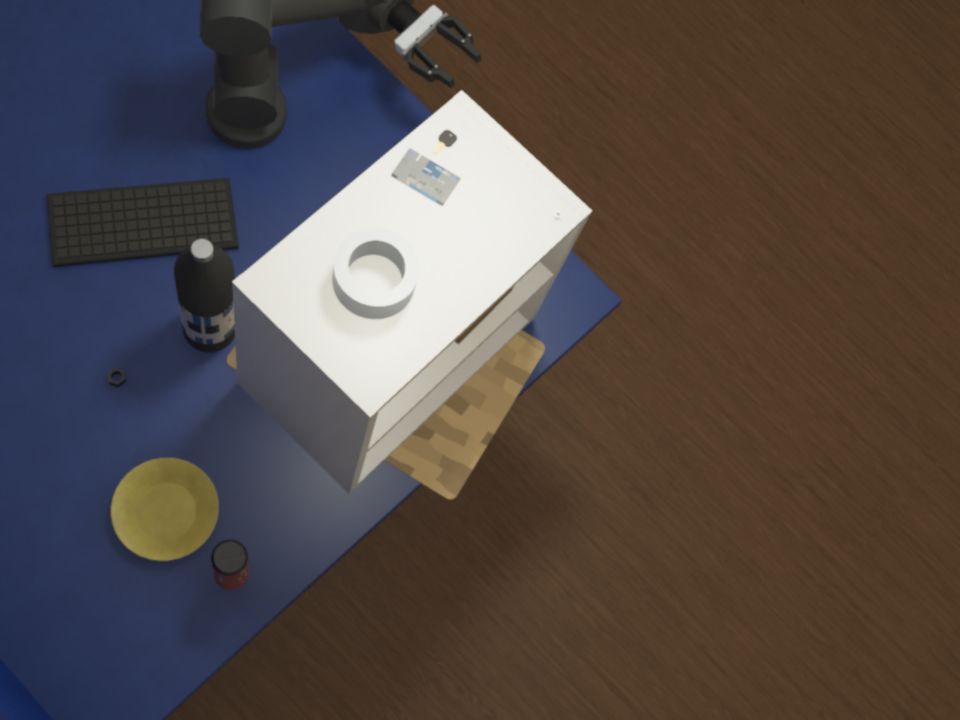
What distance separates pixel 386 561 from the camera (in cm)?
281.4

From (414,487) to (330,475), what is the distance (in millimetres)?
137

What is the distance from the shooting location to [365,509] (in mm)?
2056

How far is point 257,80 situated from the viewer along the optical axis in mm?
2097

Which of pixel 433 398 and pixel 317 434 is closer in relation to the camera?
pixel 317 434

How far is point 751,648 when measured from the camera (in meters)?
2.879

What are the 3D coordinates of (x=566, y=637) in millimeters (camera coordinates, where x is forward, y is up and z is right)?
(2821, -609, 190)

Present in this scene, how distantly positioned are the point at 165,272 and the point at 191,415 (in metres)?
0.253

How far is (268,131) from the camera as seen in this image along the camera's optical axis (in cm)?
221.7

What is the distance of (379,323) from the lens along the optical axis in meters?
1.718

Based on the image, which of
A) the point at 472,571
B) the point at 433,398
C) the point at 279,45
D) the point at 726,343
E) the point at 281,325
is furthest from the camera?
the point at 726,343

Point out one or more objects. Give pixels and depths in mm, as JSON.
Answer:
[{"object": "card", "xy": [425, 177], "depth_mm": 1802}, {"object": "key", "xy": [445, 140], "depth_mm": 1825}]

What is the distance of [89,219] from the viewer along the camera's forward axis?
213.3cm

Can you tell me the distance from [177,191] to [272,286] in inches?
21.63

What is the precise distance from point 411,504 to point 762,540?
81.8 centimetres

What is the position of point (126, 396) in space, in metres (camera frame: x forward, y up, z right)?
(2.056, -0.058, -0.565)

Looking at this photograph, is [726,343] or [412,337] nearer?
[412,337]

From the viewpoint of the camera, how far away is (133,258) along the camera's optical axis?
83.87 inches
